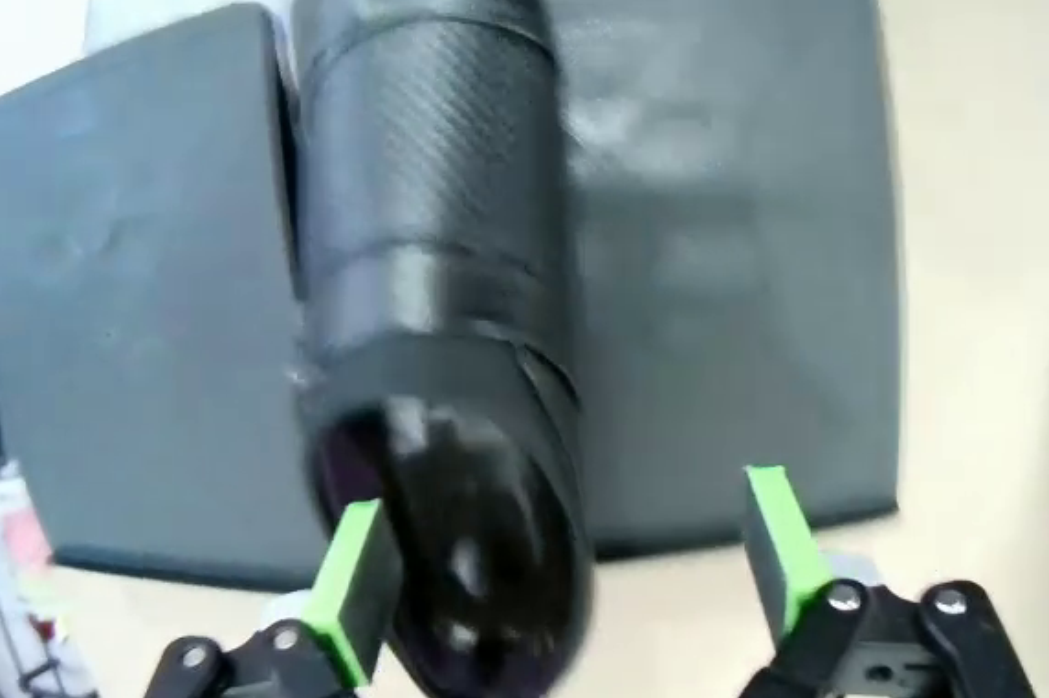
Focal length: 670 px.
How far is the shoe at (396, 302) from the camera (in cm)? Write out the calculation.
Actual size ≈ 6.7 cm
Endpoints: (302, 309), (568, 291)
Apparent size = √((568 - 302)² + (309 - 291)²) = 267 px
Distance = focal length × actual size / apparent size = 670 × 6.7 / 267 = 16.8 cm
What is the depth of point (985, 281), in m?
0.296
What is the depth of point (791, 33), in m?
0.203
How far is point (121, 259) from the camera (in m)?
0.237
